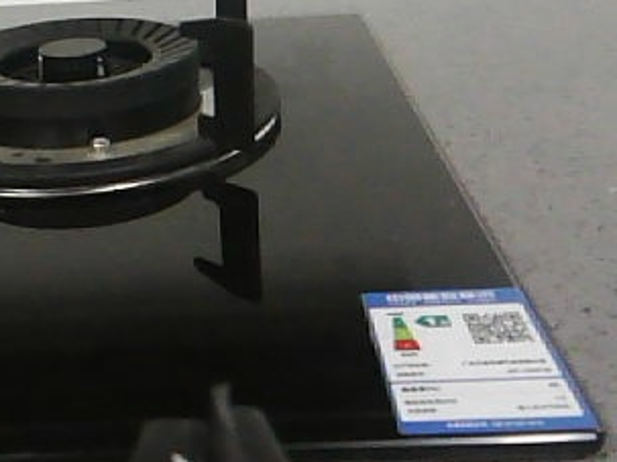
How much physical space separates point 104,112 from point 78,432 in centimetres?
17.9

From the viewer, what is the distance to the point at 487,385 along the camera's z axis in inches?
10.15

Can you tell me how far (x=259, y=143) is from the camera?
0.408m

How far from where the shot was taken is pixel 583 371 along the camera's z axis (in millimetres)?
276

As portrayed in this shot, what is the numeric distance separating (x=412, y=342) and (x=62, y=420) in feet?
0.313

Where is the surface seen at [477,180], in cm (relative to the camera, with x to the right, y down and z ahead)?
(6.4, -1.9, 39.3)

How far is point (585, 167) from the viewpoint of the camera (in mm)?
402

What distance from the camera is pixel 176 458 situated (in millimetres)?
100

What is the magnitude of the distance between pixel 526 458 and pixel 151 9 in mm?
502

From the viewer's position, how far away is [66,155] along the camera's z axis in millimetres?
385

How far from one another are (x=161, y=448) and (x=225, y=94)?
286mm

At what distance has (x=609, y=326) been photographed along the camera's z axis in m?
0.296

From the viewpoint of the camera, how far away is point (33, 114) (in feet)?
1.267

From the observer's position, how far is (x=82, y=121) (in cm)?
38.9

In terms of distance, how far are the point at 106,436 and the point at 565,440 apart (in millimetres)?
107

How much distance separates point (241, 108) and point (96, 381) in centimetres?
15.2

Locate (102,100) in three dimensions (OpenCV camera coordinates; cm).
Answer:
(-8.1, -5.1, 38.8)

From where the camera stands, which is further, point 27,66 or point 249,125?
point 27,66

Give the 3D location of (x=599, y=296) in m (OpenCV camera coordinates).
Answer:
(0.085, 0.019, 0.312)
